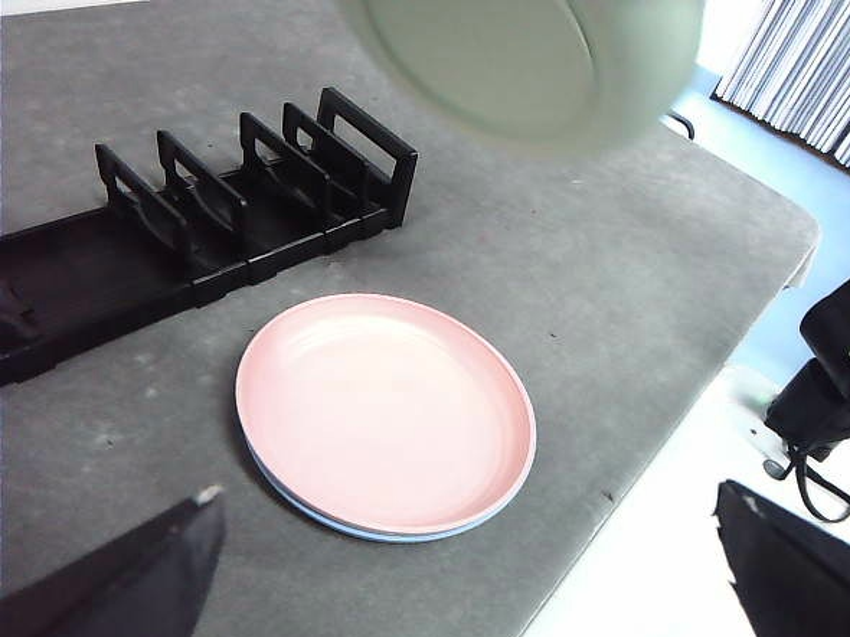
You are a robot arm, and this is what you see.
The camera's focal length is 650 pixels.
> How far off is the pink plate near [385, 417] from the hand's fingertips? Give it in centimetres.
34.5 cm away.
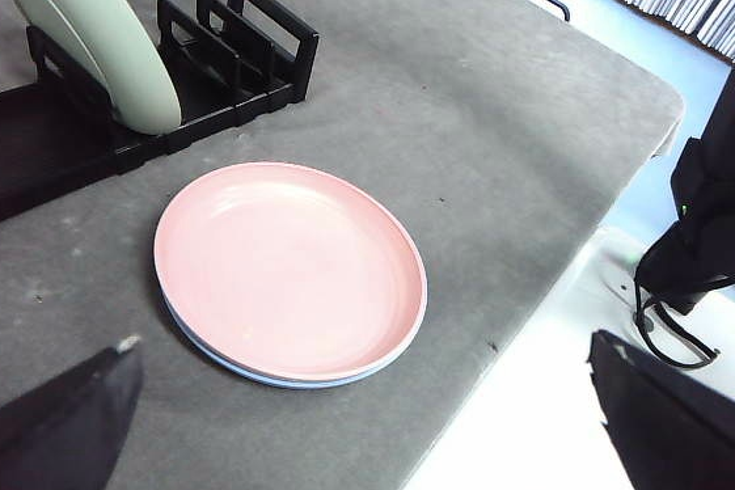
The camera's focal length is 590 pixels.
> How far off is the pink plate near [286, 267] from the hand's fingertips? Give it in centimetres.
34.8 cm away.
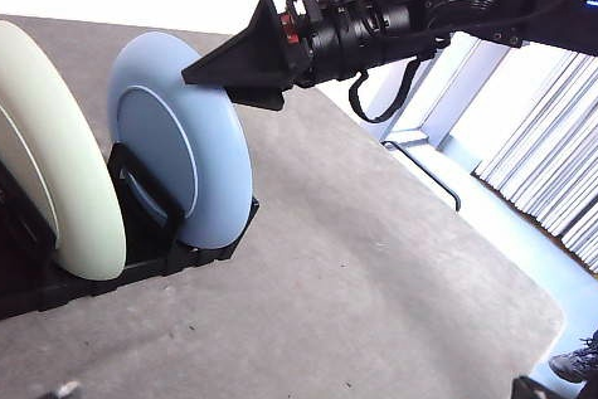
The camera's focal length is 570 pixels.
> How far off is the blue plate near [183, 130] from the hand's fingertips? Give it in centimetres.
37.9 cm away.
